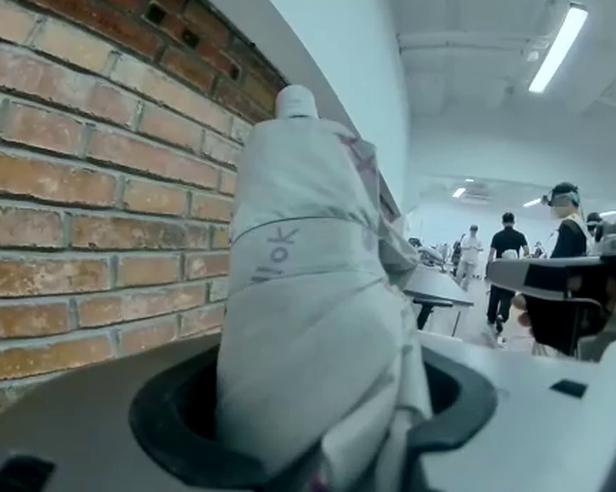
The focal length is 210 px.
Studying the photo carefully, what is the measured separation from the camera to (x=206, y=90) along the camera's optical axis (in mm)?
323

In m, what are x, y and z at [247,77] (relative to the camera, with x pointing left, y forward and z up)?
(0.140, 0.393, 0.375)

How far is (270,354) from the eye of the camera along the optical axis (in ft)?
0.192

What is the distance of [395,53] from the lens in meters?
1.280

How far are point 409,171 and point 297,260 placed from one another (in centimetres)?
351.5

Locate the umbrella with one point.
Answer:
(312, 288)

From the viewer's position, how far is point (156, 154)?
28.4 centimetres

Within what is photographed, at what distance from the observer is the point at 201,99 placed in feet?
1.054

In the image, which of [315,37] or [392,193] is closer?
[315,37]

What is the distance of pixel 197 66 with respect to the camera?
28.9 centimetres

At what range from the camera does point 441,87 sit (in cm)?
213.9

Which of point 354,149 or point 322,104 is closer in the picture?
point 354,149

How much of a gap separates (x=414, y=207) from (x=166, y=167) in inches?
132.62

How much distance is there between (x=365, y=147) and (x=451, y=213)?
5.641 metres

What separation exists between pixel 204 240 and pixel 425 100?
3.571m

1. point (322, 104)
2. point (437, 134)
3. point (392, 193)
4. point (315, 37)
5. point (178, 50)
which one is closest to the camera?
point (178, 50)

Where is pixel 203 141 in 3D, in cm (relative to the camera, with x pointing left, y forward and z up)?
(19.7, 35.2, 19.1)

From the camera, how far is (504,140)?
235.7 centimetres
